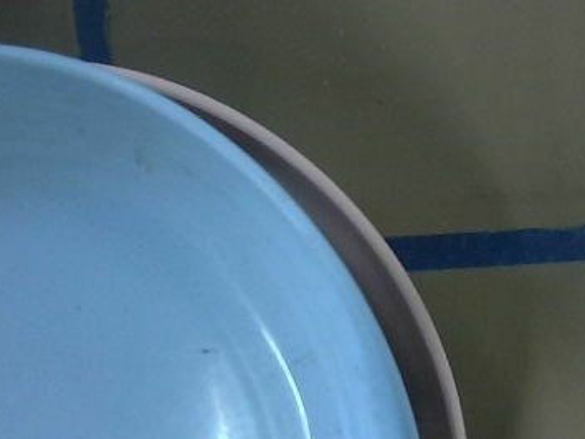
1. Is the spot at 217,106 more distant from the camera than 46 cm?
no
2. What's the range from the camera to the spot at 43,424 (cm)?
Roughly 20.7 cm from the viewpoint.
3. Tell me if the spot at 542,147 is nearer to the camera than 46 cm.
yes
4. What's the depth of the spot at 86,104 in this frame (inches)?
Approximately 6.8 in.
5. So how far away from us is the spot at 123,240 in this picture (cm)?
Estimated at 19.2 cm.
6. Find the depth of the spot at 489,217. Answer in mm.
203 mm from the camera.
